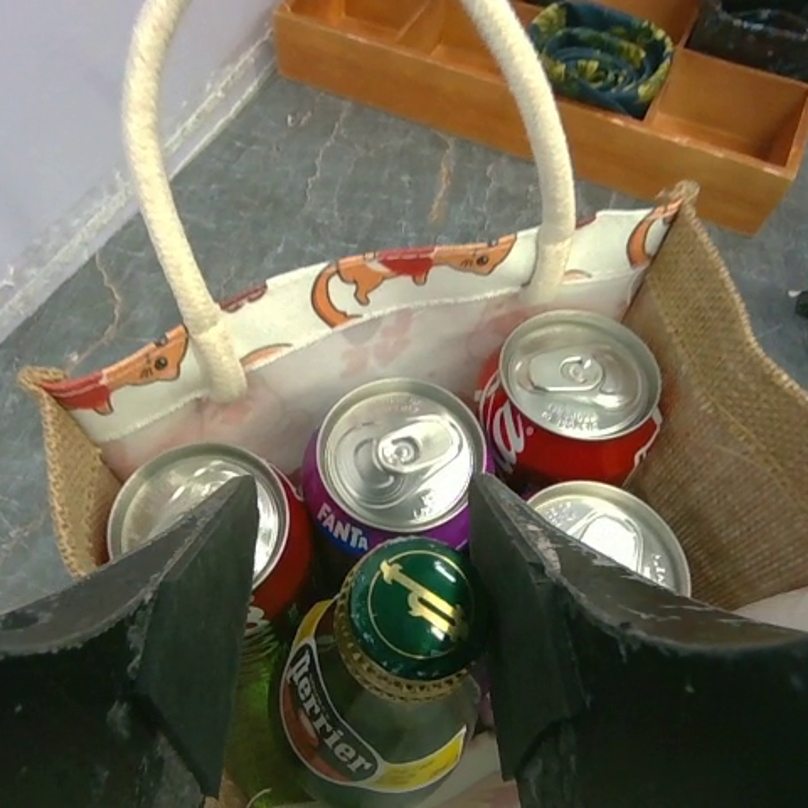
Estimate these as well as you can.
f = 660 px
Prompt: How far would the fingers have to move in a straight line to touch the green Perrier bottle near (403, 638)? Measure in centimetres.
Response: about 4.5 cm

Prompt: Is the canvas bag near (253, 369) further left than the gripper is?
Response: yes

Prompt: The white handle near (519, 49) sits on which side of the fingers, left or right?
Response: right

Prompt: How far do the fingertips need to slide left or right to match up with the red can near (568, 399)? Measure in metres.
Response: 0.068 m right

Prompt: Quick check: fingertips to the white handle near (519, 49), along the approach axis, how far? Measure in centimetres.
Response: about 9.1 cm

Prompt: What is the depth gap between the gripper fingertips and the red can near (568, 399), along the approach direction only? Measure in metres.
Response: about 0.058 m

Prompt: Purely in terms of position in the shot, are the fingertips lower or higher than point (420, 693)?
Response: higher

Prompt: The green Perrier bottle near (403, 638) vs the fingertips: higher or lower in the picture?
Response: lower

